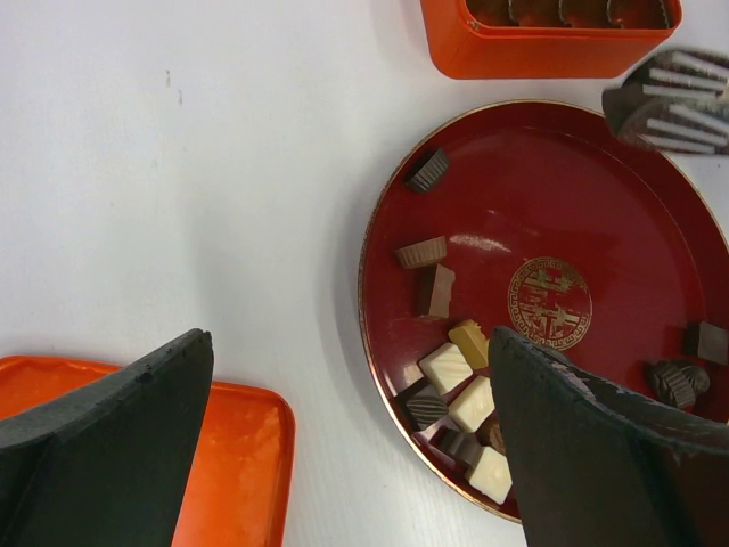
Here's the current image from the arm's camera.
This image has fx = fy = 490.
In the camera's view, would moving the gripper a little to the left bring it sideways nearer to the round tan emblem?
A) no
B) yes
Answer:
A
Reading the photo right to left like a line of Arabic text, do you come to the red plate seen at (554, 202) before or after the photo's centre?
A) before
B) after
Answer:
A
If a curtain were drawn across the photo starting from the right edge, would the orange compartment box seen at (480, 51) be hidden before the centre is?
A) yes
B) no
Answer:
A
